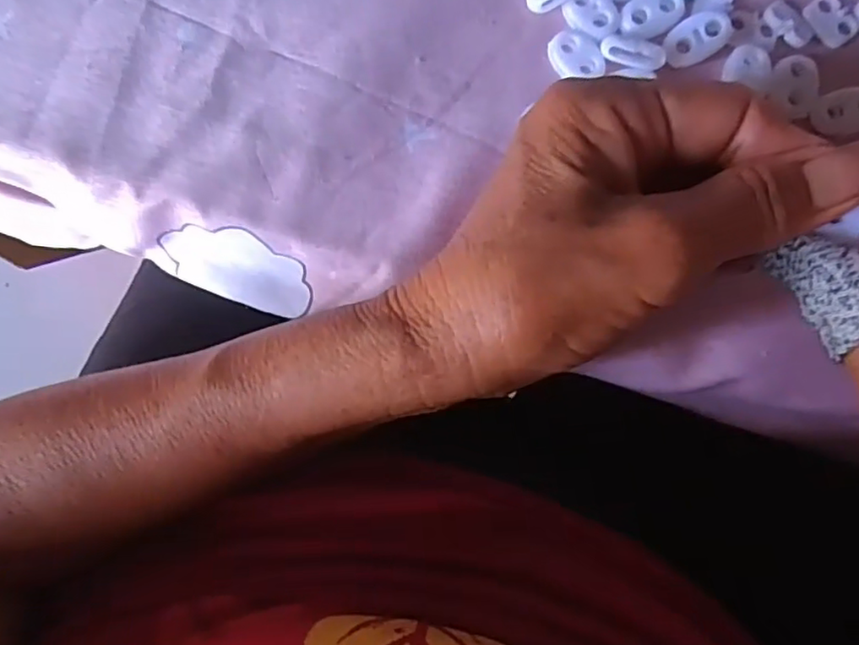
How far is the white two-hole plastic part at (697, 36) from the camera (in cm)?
21.8
